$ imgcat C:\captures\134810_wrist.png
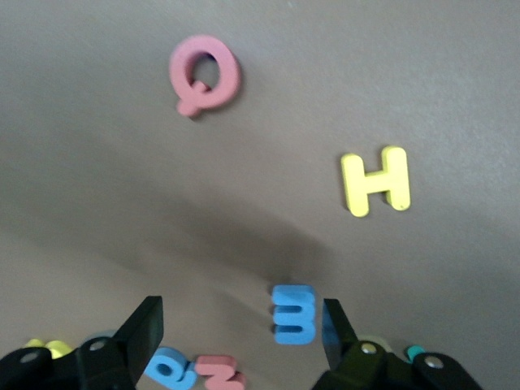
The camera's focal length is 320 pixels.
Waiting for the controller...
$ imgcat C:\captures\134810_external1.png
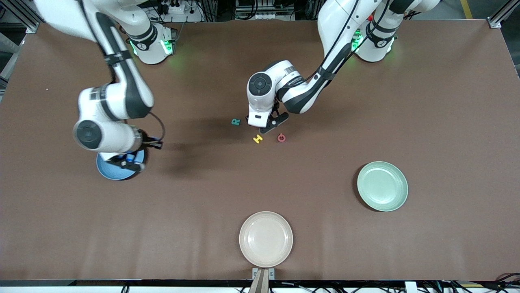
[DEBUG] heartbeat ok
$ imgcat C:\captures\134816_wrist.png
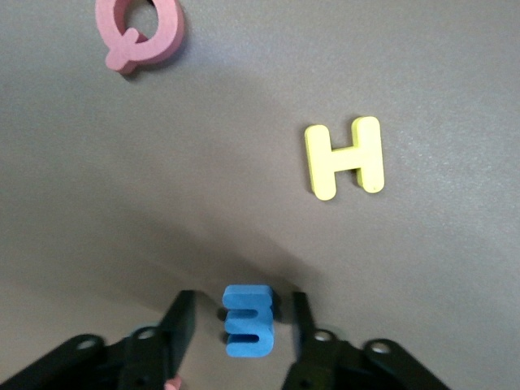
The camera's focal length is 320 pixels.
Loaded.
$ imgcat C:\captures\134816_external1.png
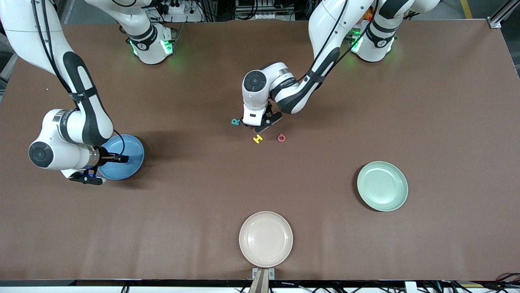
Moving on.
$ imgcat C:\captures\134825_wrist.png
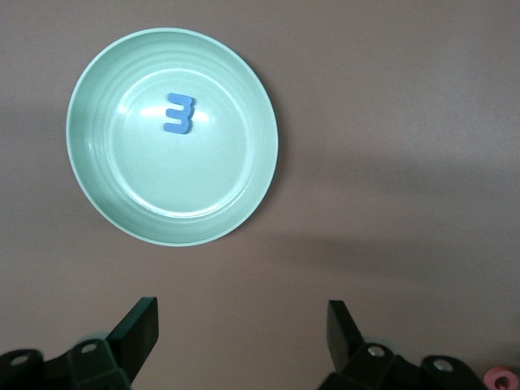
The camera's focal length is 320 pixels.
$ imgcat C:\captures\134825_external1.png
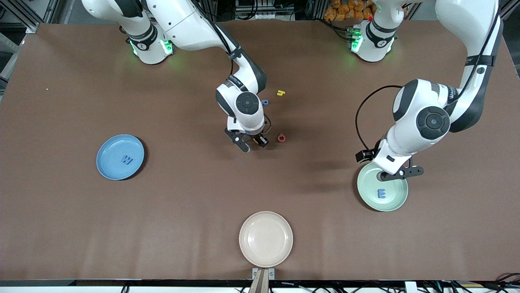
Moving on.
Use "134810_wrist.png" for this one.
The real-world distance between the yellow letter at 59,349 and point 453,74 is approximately 11.3 inches.
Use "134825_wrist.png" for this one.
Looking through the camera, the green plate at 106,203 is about 12.3 inches away.
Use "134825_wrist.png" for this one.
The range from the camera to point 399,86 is 11.6 inches.
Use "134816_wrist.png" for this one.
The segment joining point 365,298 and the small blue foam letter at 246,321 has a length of 2.3 inches.
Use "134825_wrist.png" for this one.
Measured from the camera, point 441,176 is 12.2 inches away.
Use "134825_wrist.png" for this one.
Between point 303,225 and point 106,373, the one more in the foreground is point 106,373.
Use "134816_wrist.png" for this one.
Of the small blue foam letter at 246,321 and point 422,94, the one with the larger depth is the small blue foam letter at 246,321.
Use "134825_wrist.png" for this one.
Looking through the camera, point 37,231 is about 13.5 inches away.
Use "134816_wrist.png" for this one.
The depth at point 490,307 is 5.9 inches.
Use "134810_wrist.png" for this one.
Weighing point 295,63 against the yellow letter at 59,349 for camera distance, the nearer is point 295,63.
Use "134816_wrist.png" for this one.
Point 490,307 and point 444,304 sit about 0.9 inches from each other.
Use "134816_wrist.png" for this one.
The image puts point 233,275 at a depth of 6.0 inches.
